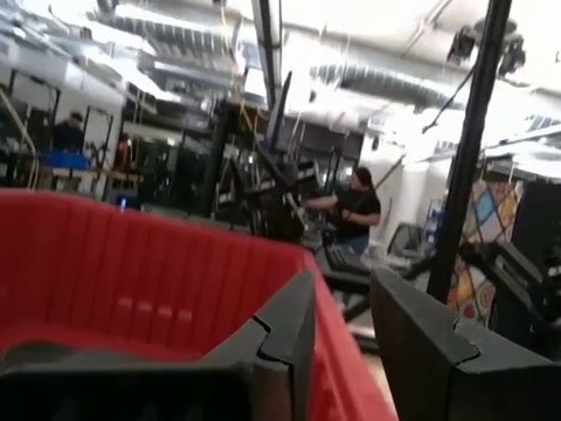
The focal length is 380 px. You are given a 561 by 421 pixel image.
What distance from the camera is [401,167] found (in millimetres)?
6248

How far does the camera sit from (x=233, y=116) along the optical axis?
1392 mm

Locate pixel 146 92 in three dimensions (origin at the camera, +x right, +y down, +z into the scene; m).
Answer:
(-2.241, -1.979, 6.540)

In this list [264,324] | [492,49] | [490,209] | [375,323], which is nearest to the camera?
[264,324]

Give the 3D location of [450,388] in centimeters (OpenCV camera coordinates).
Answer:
(2.7, 2.9, 5.8)

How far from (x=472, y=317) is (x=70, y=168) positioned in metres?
5.904

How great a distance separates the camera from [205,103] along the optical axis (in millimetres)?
6553

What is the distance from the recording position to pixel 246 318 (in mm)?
633

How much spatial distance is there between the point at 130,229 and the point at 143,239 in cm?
2.5

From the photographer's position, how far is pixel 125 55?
648.1 centimetres

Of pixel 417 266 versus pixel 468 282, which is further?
pixel 468 282

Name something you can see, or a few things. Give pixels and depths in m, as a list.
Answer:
- coloured panel [496, 225]: 4.914 m

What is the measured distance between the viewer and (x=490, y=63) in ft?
2.598

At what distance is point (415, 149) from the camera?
6222 mm

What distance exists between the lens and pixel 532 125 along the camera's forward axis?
5378 mm

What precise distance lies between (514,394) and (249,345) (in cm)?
3.9

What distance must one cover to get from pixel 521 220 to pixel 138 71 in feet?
20.201
